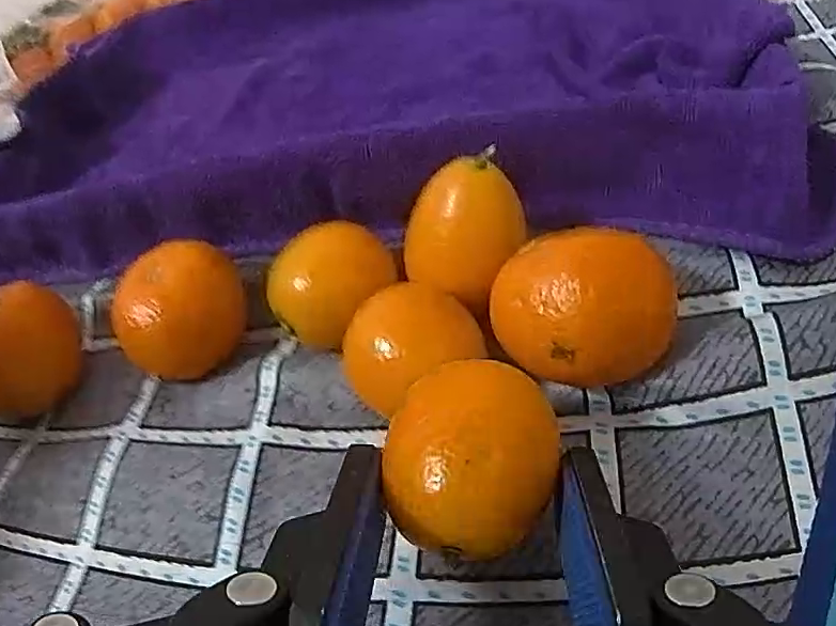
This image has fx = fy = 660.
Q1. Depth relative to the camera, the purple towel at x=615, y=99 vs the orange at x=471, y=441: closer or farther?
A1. farther

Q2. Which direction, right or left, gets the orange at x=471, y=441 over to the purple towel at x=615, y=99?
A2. right

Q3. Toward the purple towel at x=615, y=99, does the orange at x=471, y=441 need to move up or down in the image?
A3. up

